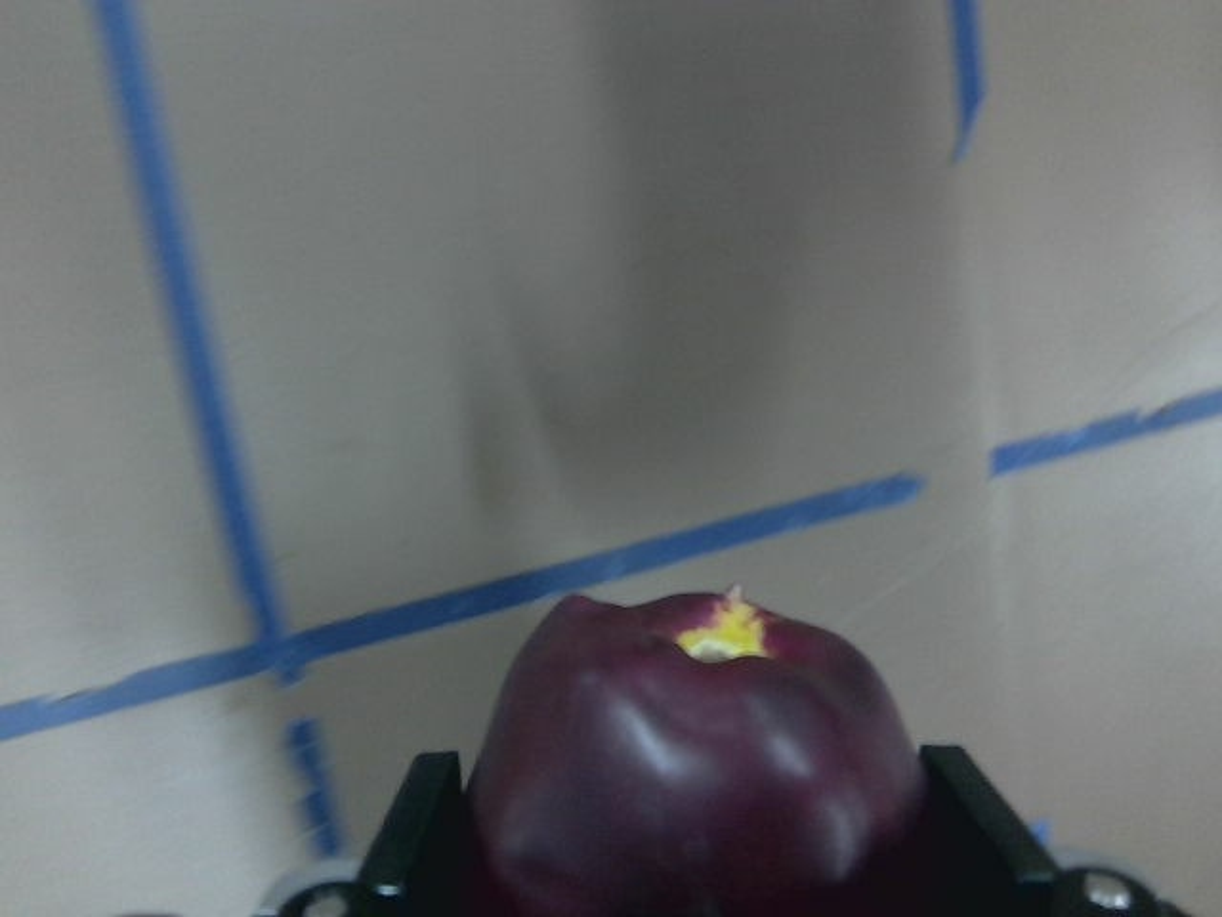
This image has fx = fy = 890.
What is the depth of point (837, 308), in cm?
28.2
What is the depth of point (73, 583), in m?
0.250
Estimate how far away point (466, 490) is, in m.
0.268
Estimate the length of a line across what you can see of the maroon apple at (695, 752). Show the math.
Real span ~ 6.8 cm
Edge pixels: (482, 752), (915, 752)
Span in the image = 915 - 482 = 433 px
